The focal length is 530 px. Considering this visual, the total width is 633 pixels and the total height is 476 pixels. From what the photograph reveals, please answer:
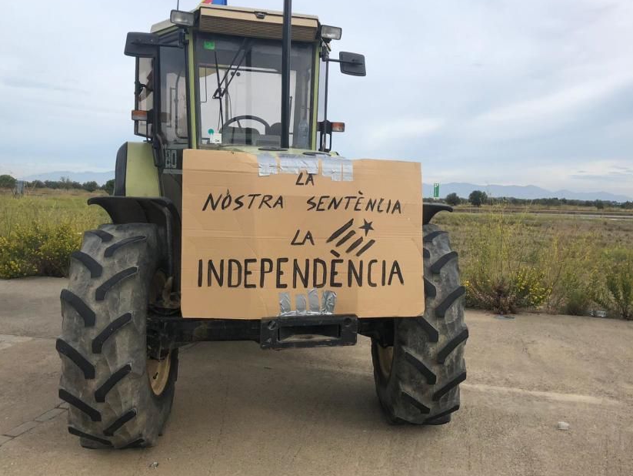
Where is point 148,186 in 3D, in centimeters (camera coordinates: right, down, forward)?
(-148, -45, 470)

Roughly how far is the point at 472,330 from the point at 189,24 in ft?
14.5

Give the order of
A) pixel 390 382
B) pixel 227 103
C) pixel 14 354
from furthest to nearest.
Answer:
1. pixel 14 354
2. pixel 227 103
3. pixel 390 382

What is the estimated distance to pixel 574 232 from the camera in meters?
8.28

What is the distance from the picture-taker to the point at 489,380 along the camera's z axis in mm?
4598

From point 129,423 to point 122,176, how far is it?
252cm

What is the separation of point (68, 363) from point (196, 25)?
2.67 m

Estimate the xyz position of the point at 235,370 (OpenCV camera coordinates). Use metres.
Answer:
(-0.72, 1.17, 4.73)

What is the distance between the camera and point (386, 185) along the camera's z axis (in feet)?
9.85

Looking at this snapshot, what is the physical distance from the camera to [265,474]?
2990mm

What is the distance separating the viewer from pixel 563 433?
3570 millimetres

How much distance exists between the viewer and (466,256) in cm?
868

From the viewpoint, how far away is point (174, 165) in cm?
443

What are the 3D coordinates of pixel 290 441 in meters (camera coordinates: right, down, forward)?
(-0.17, 1.29, 3.38)

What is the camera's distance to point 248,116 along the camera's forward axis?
435 centimetres

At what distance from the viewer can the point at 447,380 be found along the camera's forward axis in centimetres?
318

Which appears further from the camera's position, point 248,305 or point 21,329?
point 21,329

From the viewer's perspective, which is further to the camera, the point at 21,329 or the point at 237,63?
the point at 21,329

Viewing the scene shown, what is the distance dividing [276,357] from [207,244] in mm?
2593

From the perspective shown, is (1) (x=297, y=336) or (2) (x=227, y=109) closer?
(1) (x=297, y=336)

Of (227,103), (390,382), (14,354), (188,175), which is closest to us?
(188,175)

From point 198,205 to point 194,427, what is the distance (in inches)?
64.4

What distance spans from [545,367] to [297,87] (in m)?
3.43
